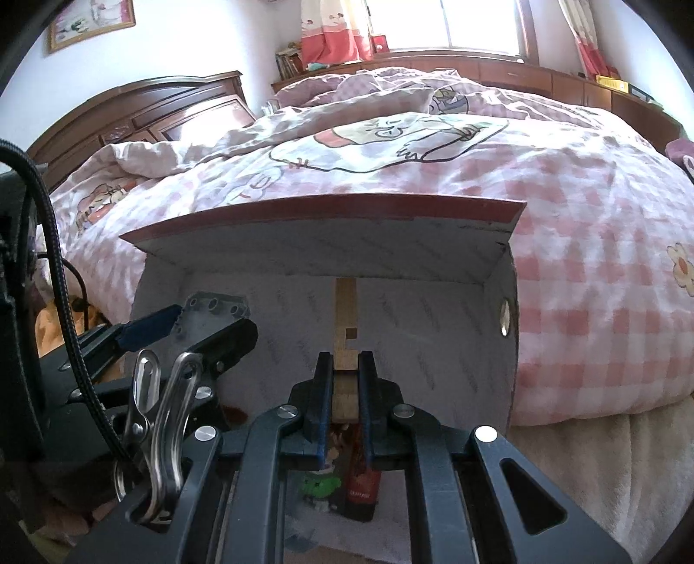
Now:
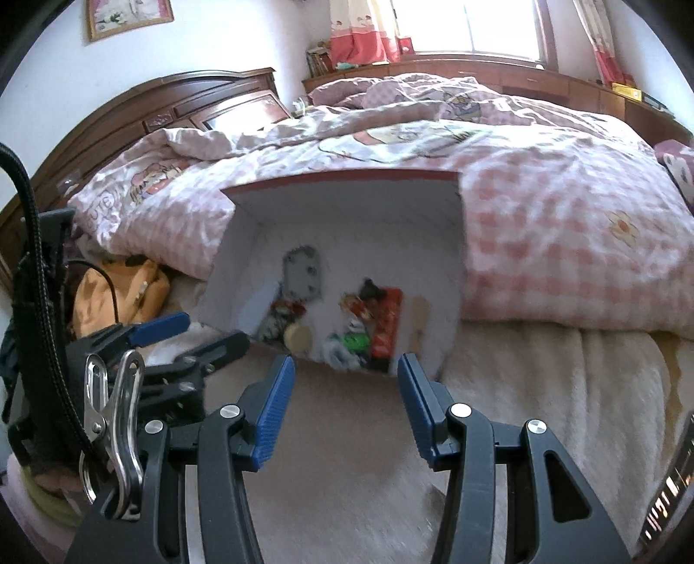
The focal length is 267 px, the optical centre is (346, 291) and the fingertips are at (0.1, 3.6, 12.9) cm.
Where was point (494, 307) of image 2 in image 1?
[533, 410]
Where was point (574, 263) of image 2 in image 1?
[642, 336]
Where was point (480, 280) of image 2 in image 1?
[519, 377]
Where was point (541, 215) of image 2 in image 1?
[602, 259]
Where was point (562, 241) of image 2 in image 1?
[630, 303]
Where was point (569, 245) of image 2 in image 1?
[637, 308]
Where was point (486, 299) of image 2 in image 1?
[523, 402]
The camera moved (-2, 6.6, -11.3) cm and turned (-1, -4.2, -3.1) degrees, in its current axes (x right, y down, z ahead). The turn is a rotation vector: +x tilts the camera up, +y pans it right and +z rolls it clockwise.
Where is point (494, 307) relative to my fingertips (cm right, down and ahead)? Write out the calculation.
In image 1: (533, 410)
Lens distortion: too large to triangulate
Depth by eye ≈ 23.3 cm
Right of the camera ≈ 14.4 cm
Down from the camera ≈ 1.5 cm
Offset = (right, down, depth) - fingertips = (14.4, 1.5, 23.3) - (0.1, 3.6, 12.9) = (14.3, -2.1, 10.4) cm
Between the fingers? no
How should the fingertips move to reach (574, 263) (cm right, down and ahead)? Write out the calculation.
In image 1: (642, 336)
Lens distortion: too large to triangulate
Depth by eye ≈ 18.9 cm
Right of the camera ≈ 22.2 cm
Down from the camera ≈ -2.7 cm
Offset = (right, down, depth) - fingertips = (22.2, -2.7, 18.9) - (0.1, 3.6, 12.9) = (22.1, -6.3, 6.0) cm
Between the fingers? no
